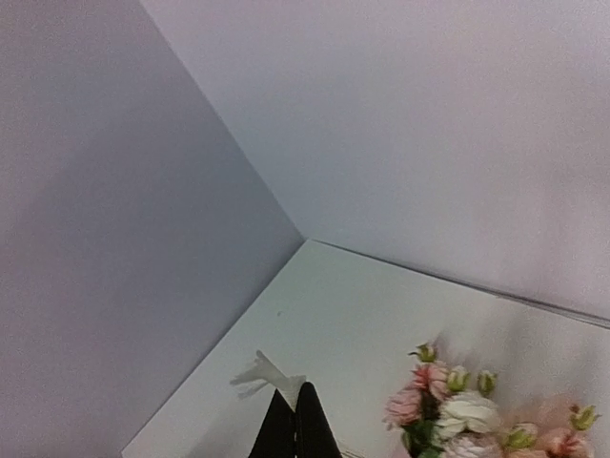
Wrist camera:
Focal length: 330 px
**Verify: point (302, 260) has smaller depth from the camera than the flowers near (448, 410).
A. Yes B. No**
B

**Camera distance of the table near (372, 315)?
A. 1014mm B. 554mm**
B

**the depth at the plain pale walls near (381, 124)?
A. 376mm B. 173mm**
A

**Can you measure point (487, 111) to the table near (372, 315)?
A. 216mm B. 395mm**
B

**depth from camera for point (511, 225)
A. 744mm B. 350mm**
B

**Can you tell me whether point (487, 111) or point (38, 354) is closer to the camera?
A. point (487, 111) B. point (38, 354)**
A

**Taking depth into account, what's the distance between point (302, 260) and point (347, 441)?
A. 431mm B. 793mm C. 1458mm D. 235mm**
A

